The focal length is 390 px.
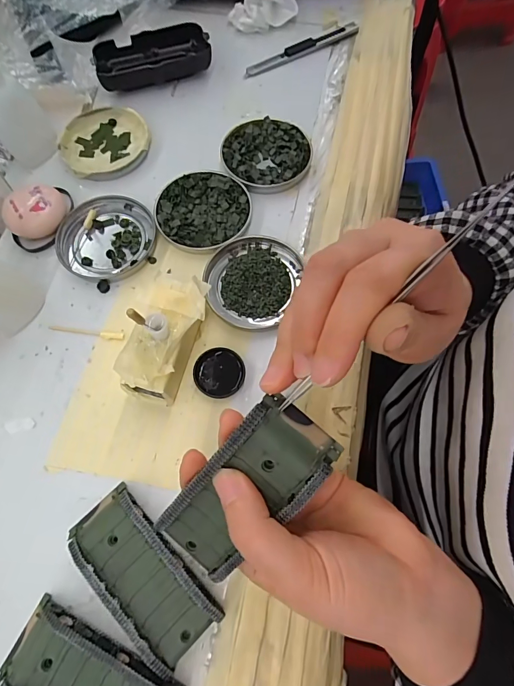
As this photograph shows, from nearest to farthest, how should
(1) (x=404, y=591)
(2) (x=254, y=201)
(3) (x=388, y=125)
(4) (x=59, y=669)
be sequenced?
(1) (x=404, y=591), (4) (x=59, y=669), (2) (x=254, y=201), (3) (x=388, y=125)

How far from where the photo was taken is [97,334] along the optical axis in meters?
0.29

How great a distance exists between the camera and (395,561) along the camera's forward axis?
177 mm

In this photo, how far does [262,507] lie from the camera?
0.17m

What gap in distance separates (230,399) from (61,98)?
34.9cm

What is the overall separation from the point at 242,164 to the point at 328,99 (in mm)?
127

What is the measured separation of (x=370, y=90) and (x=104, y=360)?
1.175 ft

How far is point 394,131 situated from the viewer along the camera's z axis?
371mm

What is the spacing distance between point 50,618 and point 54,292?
218 millimetres

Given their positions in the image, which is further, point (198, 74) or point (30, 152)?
point (198, 74)

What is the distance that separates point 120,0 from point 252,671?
56.4cm

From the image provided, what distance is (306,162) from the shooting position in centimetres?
33.8

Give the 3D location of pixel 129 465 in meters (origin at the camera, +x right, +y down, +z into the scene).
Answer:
(-0.085, 0.082, 0.255)

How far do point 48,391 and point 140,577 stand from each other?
5.51 inches

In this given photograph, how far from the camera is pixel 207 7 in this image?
1.421 ft

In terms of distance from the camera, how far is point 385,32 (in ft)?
1.37

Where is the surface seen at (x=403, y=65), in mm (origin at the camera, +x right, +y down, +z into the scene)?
(151, -288, 406)

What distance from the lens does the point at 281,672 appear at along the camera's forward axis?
21.0 centimetres

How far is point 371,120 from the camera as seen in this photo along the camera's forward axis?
0.37 m

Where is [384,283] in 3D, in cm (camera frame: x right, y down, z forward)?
(4.7, -2.2, 14.6)

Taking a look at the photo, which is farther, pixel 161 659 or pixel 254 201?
pixel 254 201

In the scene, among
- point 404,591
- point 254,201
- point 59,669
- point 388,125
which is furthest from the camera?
point 388,125

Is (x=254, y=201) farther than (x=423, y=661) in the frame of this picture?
Yes
